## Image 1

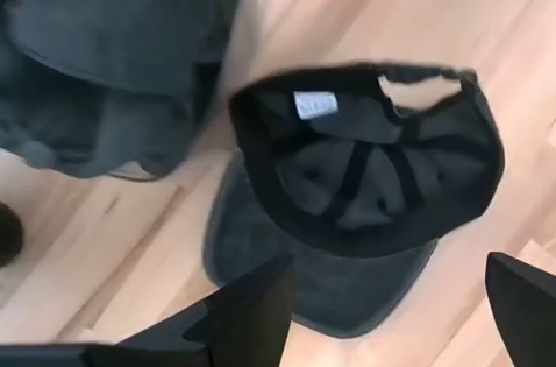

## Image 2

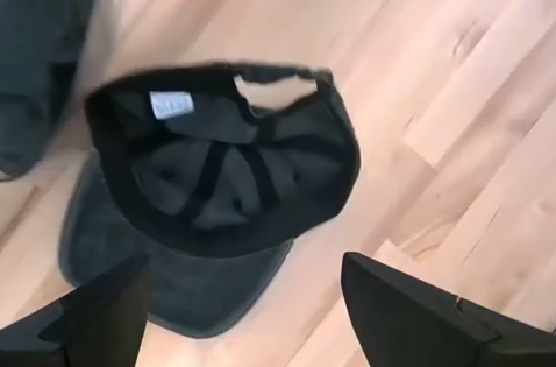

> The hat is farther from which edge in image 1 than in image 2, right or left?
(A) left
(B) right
A
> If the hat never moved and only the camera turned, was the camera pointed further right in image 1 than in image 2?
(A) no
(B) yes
A
